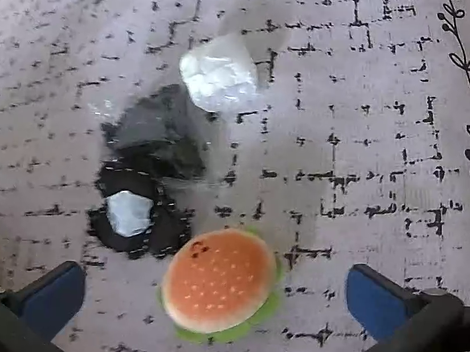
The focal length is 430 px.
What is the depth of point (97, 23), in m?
0.36
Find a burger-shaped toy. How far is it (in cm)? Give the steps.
Position in the image: (219, 280)
Endpoints: (174, 323), (267, 245)
Size in pixels = √((267 - 174)² + (323 - 245)²) = 121 px
Actual size ≈ 5.8 cm
Distance from the camera = focal length · actual size / size in pixels = 430 · 5.8 / 121 = 20.6 cm
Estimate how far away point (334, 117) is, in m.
0.24
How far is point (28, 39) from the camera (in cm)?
41.5
